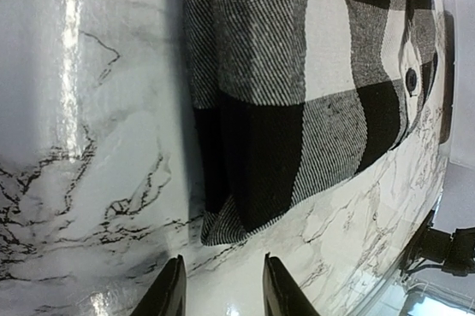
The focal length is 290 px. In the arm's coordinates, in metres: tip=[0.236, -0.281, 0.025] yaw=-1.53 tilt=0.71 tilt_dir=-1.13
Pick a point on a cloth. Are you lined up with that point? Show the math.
Cloth: at (311, 19)
Spot straight below the gripper: (196, 248)
Offset right in the picture ≈ 0.018 m
Offset up in the picture ≈ 0.083 m
Picture right, in the arm's axes = (cos(yaw), sin(yaw)) = (cos(-1.53), sin(-1.53)) = (0.041, -0.999)
Picture up, in the arm's axes = (-sin(yaw), cos(yaw)) = (0.999, 0.041)
Move = offset right × picture right + offset up × picture up = 0.018 × (0.041, -0.999) + 0.083 × (0.999, 0.041) = (0.084, -0.015) m
Target = tip + move = (0.236, -0.281) + (0.084, -0.015) = (0.320, -0.296) m
Length of the move = √(0.084² + (-0.015)²) = 0.085 m
Lined up (within 0.02 m)? 0.085 ≥ 0.02, so no
